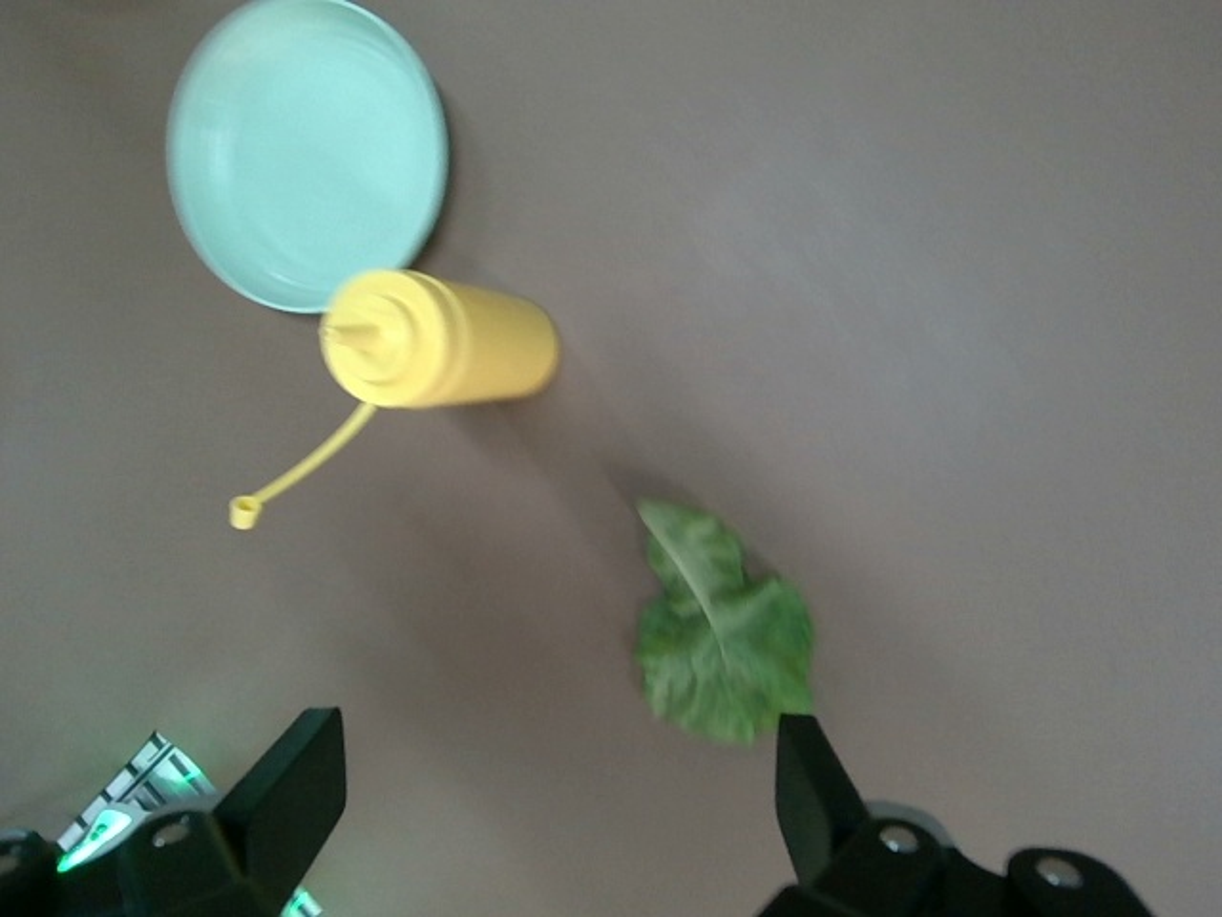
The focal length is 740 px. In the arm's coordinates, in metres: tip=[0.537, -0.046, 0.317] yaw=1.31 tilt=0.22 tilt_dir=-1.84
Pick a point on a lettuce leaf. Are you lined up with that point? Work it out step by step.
Lettuce leaf: at (724, 640)
Spot straight below the gripper: (701, 498)
Offset right in the picture ≈ 0.016 m
Offset up in the picture ≈ -0.086 m
Picture right, in the arm's axes = (cos(yaw), sin(yaw)) = (cos(1.31), sin(1.31)) = (0.258, 0.966)
Picture up, in the arm's axes = (-sin(yaw), cos(yaw)) = (-0.966, 0.258)
Move = offset right · picture right + offset up · picture up = 0.016 · (0.258, 0.966) + (-0.086) · (-0.966, 0.258) = (0.087, -0.007) m
New position = tip + move = (0.537, -0.046) + (0.087, -0.007) = (0.624, -0.053) m
Distance to move = √(0.087² + (-0.007)²) = 0.087 m
Lined up (within 0.02 m)? 0.087 ≥ 0.02, so no
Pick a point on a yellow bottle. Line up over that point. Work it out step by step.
Yellow bottle: at (445, 342)
Spot straight below the gripper: (701, 498)
Offset right in the picture ≈ -0.096 m
Offset up in the picture ≈ 0.095 m
Picture right, in the arm's axes = (cos(yaw), sin(yaw)) = (cos(1.31), sin(1.31)) = (0.258, 0.966)
Picture up, in the arm's axes = (-sin(yaw), cos(yaw)) = (-0.966, 0.258)
Move = offset right · picture right + offset up · picture up = -0.096 · (0.258, 0.966) + 0.095 · (-0.966, 0.258) = (-0.117, -0.068) m
New position = tip + move = (0.537, -0.046) + (-0.117, -0.068) = (0.420, -0.114) m
Distance to move = √((-0.117)² + (-0.068)²) = 0.135 m
Lined up to begin with (within 0.02 m)? 0.135 ≥ 0.02, so no
